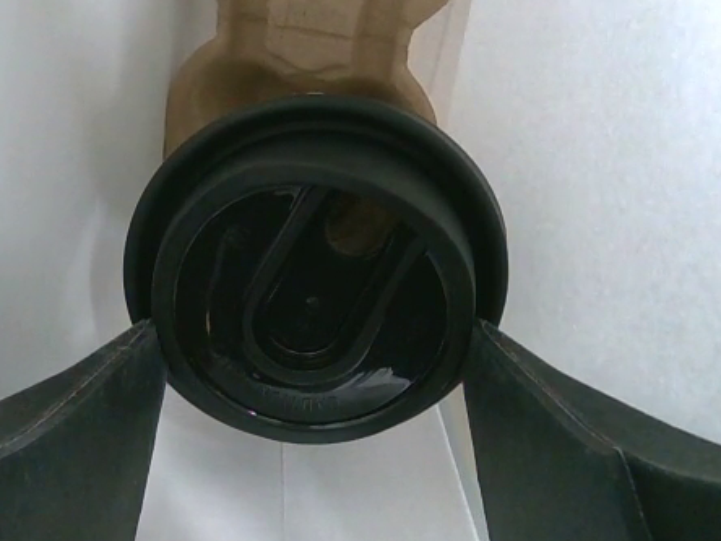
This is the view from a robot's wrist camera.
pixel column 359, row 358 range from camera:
14.2 cm
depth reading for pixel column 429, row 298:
13.8 cm
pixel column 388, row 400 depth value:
14.9 cm
